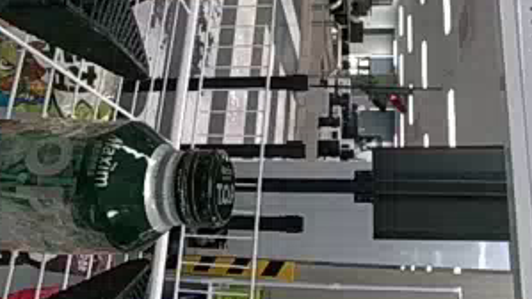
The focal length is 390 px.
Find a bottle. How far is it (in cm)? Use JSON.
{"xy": [88, 185], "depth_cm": 15.9}
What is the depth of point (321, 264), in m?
2.02
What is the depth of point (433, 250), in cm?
193.1
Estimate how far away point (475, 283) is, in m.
1.89
